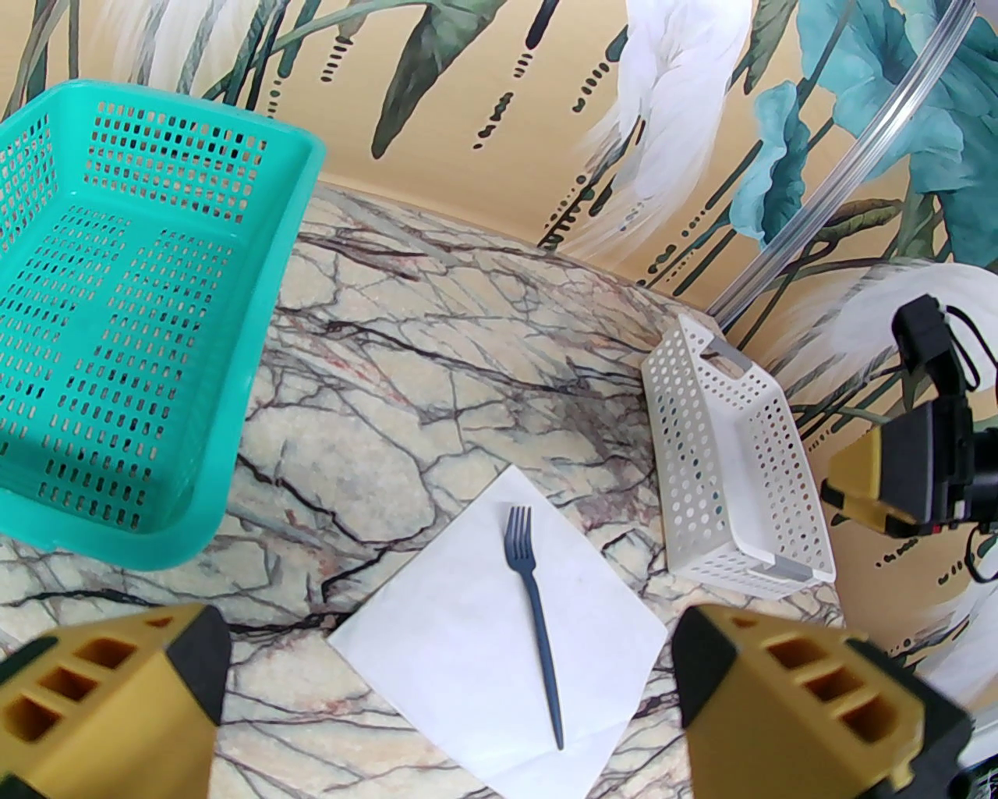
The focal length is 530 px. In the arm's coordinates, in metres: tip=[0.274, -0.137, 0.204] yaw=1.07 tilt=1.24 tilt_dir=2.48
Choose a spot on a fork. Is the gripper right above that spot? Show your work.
Fork: pixel (534, 601)
Going straight down, the gripper lands at: (273, 702)
Offset right in the image ≈ 0.164 m
Offset up in the image ≈ 0.079 m
Image right, in the arm's axes = (cos(yaw), sin(yaw)) = (cos(1.07), sin(1.07)) = (0.480, 0.877)
Image up, in the arm's axes = (-sin(yaw), cos(yaw)) = (-0.877, 0.480)
Move = offset right · image right + offset up · image up = 0.164 · (0.480, 0.877) + 0.079 · (-0.877, 0.480) = (0.009, 0.182) m
Goal = tip + move = (0.274, -0.137) + (0.009, 0.182) = (0.283, 0.045) m
Distance to move = √(0.009² + 0.182²) = 0.182 m
Lined up (within 0.02 m)? 0.182 ≥ 0.02, so no
